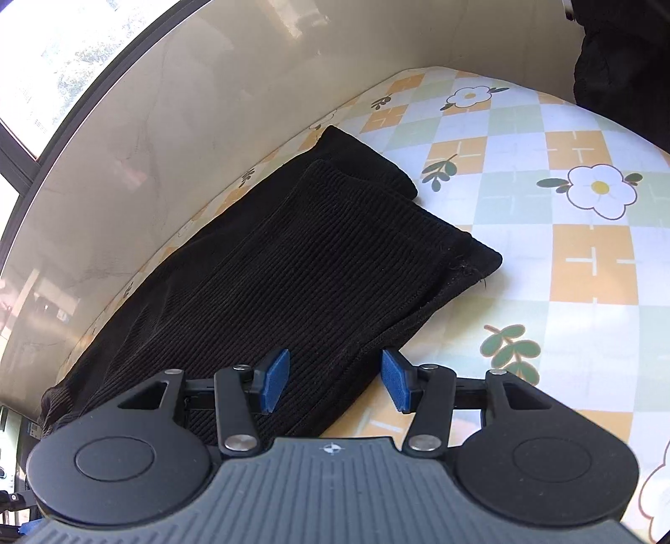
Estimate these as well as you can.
(1) How far is the surface at <327, 57> from me, looking through this camera, in centimetres? Format: JSON
Solution: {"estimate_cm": 38.2}
(2) From where this photo was taken, how far away is the checked cloth seen at <586, 268>, in centimetres? Format: JSON
Solution: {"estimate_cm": 12.1}
(3) The surface at <235, 414> or the surface at <496, 299>: which one is nearer the camera? Format: JSON
Solution: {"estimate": "surface at <235, 414>"}
(4) What's the distance to the surface at <338, 55> from the camera position, in centimetres? Format: JSON
Solution: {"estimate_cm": 38.4}
(5) How far away from the viewer does the surface at <324, 352> sit, in centimetres? Format: JSON
Solution: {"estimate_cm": 15.3}
(6) How far away from the viewer does the surface at <392, 313> sit, in centimetres? Format: JSON
Solution: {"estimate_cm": 15.1}
(7) More than 30 centimetres between the camera and the surface at <436, 241>? Format: JSON
Solution: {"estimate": false}
